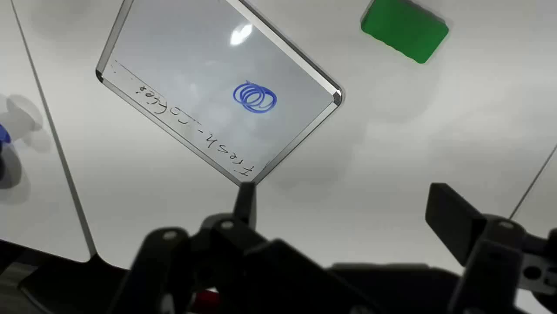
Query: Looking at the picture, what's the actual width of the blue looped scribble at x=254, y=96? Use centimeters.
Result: About 4.8 centimeters.
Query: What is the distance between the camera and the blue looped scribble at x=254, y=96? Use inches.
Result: About 21.1 inches.
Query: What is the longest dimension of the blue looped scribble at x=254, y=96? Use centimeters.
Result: About 7.0 centimeters.
